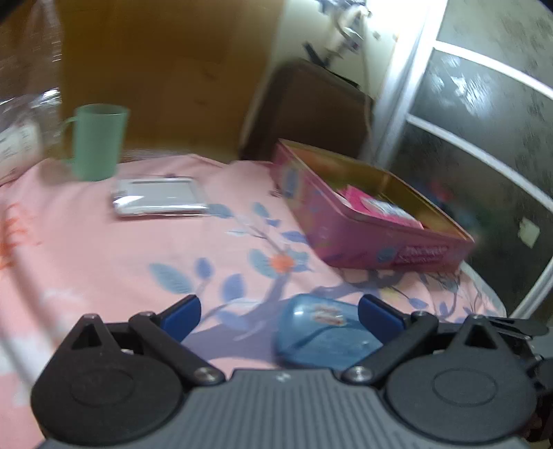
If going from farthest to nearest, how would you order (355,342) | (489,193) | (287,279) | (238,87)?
1. (489,193)
2. (238,87)
3. (287,279)
4. (355,342)

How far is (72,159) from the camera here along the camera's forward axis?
10.58 inches

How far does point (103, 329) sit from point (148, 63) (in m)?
0.420

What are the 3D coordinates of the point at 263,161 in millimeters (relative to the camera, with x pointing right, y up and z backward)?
(-39, 157, -523)

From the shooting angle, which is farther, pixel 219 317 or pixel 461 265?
pixel 461 265

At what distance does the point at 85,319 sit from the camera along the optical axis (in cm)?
7.5

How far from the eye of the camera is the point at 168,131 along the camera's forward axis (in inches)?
16.17

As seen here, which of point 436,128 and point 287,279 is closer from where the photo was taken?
point 287,279

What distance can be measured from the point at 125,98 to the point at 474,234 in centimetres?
83.9

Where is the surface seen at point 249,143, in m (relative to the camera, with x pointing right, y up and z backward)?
(-0.072, 0.201, -0.525)

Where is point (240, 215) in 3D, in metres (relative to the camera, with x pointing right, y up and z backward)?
(-0.052, 0.026, -0.312)

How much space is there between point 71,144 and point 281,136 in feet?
1.394

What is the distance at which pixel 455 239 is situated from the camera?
0.325 meters

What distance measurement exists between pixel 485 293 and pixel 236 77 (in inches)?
24.83

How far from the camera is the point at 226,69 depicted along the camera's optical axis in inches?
15.16

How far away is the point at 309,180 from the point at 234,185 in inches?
4.72

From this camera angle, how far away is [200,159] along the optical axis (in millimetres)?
413

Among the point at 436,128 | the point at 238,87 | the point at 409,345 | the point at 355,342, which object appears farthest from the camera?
the point at 436,128

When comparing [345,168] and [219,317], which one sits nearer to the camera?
[219,317]

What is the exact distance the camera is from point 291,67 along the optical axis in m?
0.447

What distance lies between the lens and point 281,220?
1.111ft

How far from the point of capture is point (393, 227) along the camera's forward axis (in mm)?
271

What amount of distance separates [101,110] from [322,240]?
1.209ft
